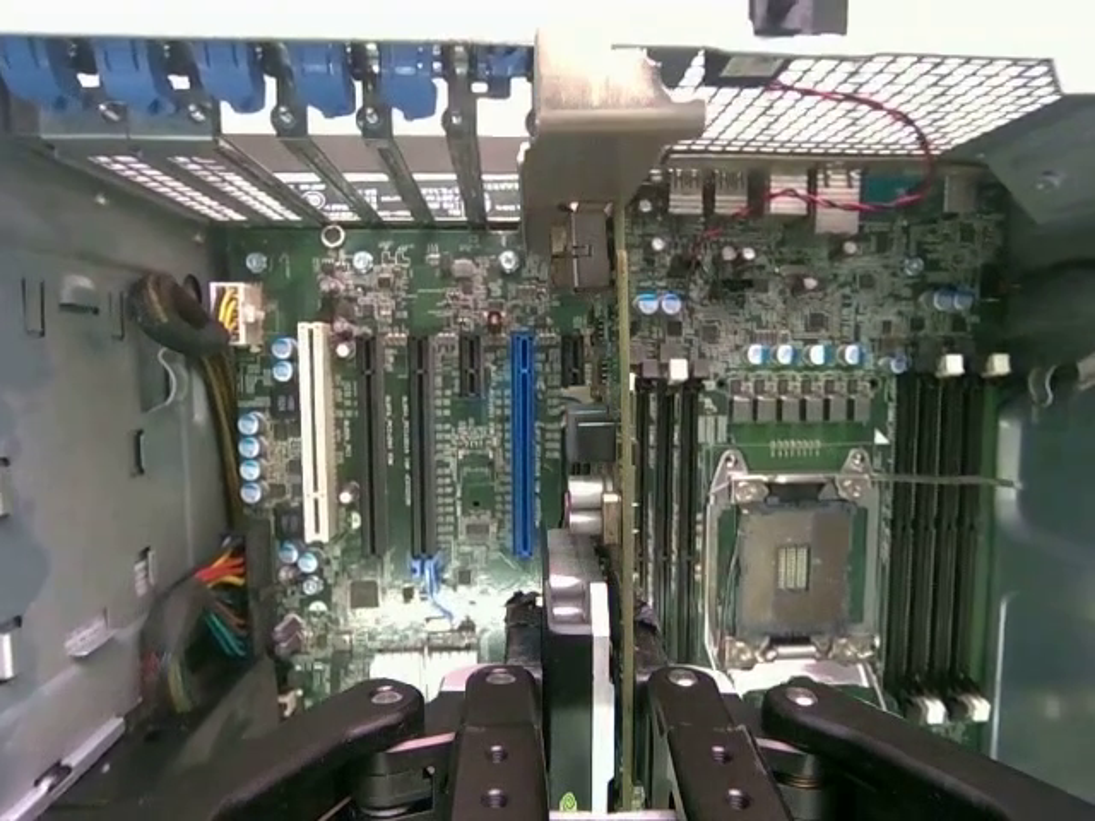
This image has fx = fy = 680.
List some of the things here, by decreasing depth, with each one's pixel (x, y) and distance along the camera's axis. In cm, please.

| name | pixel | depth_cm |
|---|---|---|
| green motherboard | [408, 395] | 27.1 |
| red wire | [924, 185] | 26.2 |
| multicolored cable bundle | [224, 620] | 24.0 |

